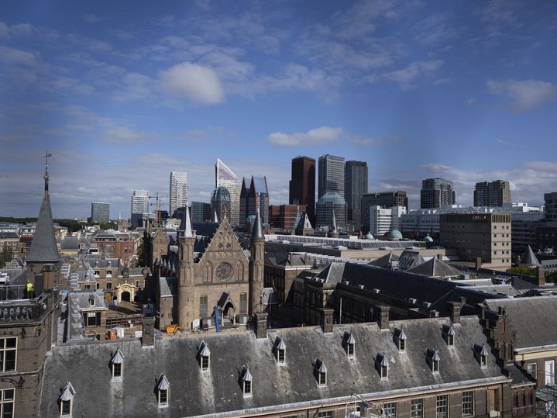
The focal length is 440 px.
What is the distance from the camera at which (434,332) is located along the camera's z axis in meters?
36.9

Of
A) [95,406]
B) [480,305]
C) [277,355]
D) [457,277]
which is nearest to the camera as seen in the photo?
[95,406]

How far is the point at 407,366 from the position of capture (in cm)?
3403

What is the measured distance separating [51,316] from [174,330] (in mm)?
39078

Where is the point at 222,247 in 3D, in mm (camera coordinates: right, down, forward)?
(-10013, 6834, 78974)

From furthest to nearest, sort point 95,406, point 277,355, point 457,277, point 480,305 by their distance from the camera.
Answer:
point 457,277 → point 480,305 → point 277,355 → point 95,406

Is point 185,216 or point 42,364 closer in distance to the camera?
point 42,364

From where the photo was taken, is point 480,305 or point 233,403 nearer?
point 233,403

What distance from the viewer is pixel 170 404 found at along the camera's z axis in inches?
1086

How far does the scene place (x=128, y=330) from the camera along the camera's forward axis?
66630mm

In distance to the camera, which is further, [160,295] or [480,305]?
[160,295]

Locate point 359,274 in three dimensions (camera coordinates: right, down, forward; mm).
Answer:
(13527, 11016, 74262)

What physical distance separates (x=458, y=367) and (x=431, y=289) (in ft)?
74.3

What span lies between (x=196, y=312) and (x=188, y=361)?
1873 inches

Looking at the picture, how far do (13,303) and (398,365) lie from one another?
1055 inches

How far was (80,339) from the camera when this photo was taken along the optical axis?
35.7 meters

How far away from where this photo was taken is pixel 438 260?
7018cm

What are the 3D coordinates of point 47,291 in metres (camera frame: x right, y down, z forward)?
(-15.66, 5.64, 29.54)

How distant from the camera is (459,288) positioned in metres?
52.3

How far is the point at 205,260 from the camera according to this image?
3066 inches

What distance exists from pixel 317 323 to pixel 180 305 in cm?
2377

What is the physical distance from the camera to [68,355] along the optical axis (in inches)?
1099

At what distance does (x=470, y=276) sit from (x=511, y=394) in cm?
4076
